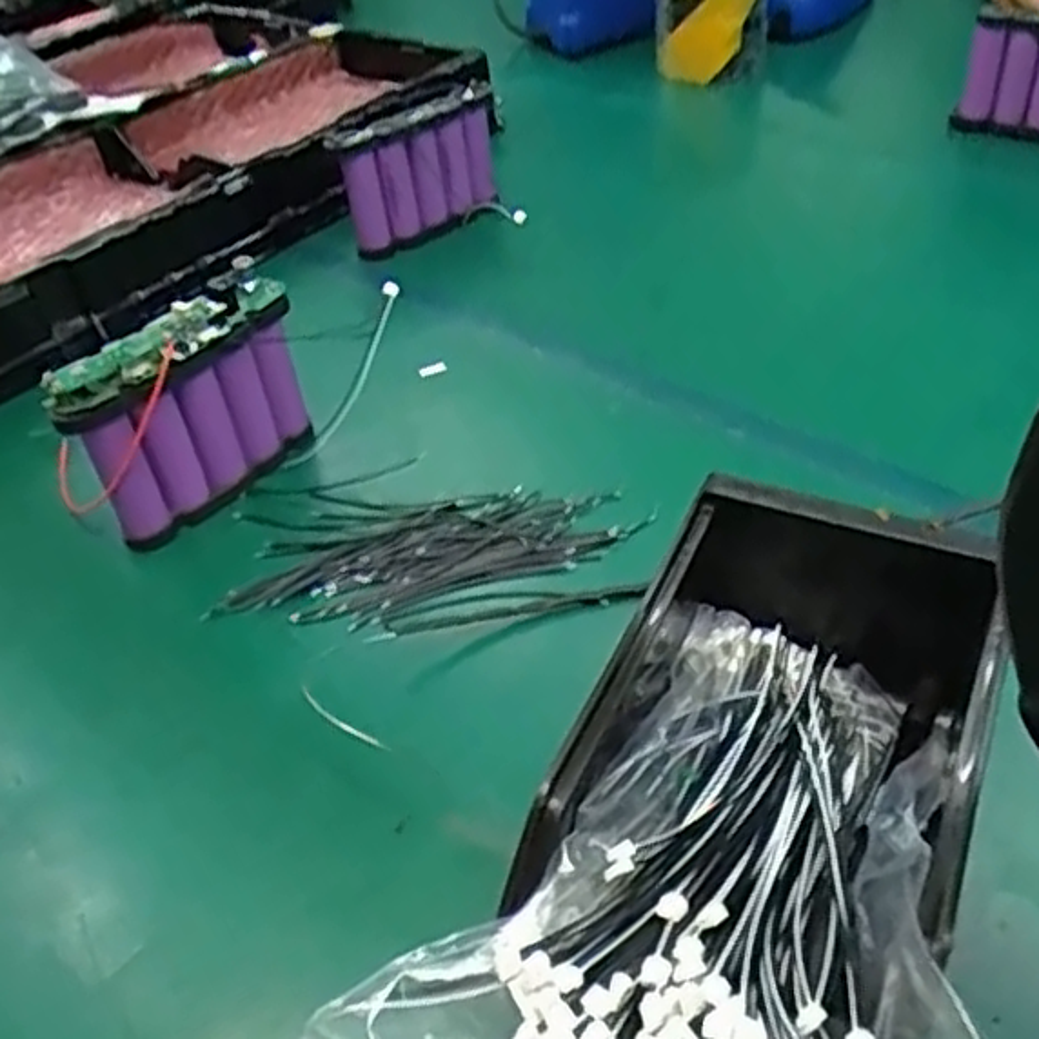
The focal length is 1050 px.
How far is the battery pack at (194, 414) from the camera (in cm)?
47.0
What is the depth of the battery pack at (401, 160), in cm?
66.1
